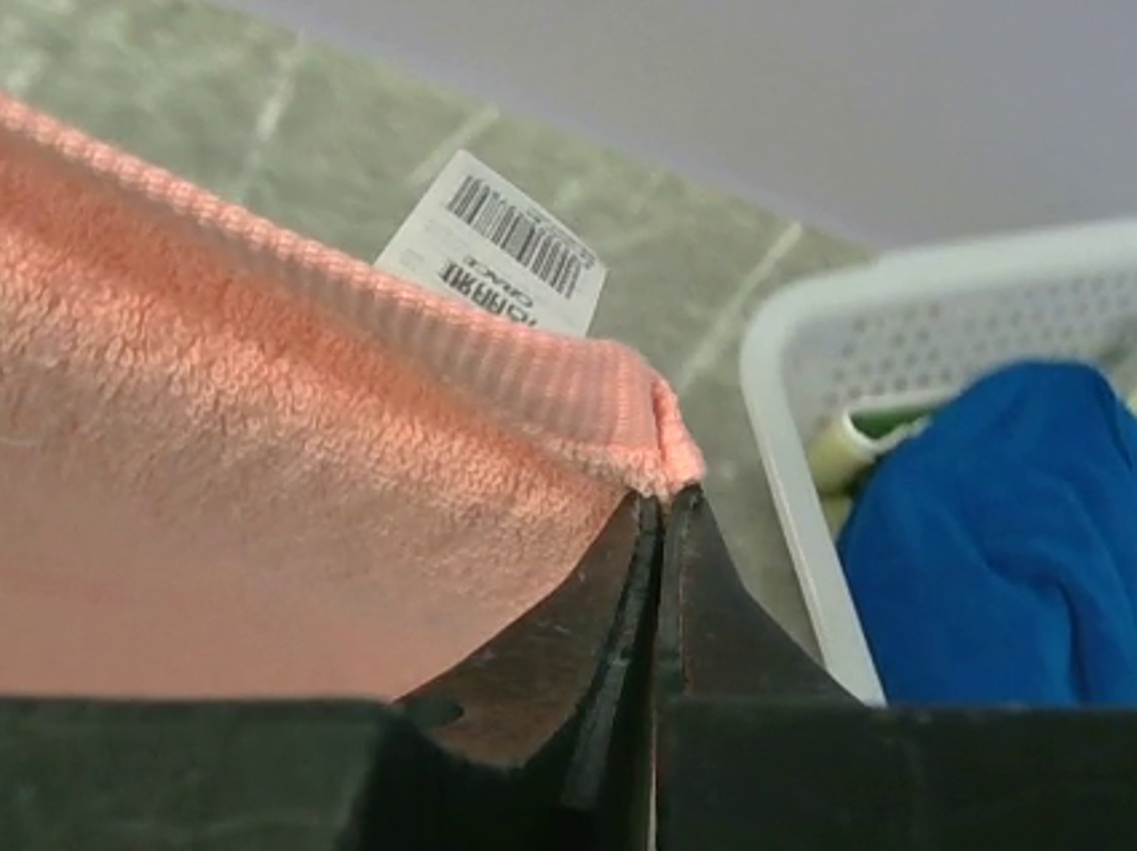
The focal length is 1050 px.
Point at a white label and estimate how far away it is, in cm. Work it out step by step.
Pixel: (477, 242)
Edge pixels: (418, 206), (587, 327)
Apparent size = √((587 - 418)² + (327 - 206)²) = 208 px
Actual size ≈ 9.1 cm
Distance from the camera = focal length · actual size / apparent size = 1050 · 9.1 / 208 = 45.9 cm
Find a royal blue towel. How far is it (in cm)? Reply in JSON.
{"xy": [1031, 549], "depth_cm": 37.5}
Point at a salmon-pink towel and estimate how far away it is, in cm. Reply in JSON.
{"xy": [156, 448], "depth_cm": 15.7}
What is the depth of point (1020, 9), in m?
0.374
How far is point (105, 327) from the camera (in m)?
0.154
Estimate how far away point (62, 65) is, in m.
0.444
